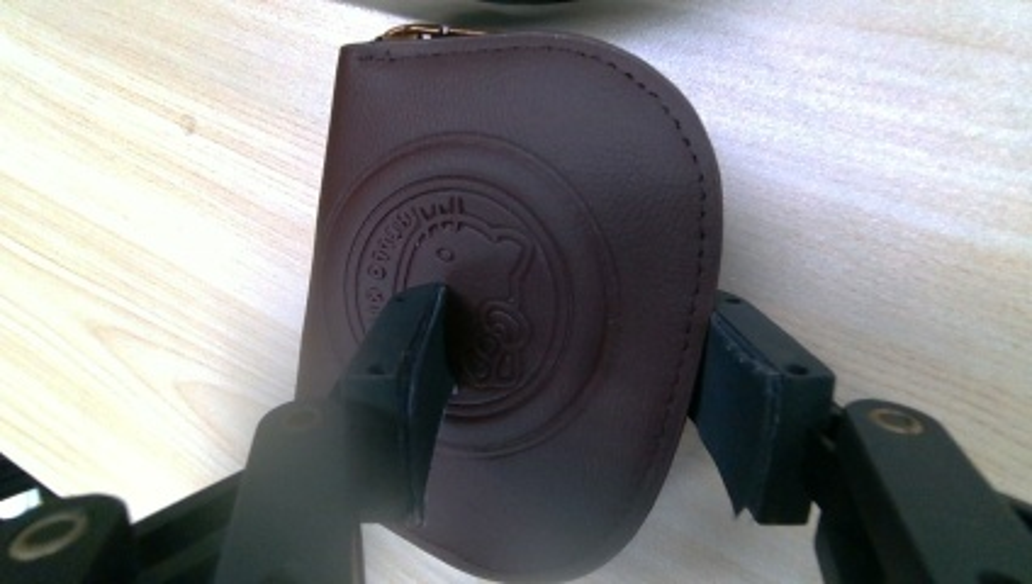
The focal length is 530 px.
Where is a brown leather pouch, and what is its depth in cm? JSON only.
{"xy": [522, 181], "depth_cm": 9.6}
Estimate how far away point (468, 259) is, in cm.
10.1
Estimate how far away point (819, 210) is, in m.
0.10
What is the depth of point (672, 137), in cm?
8.8
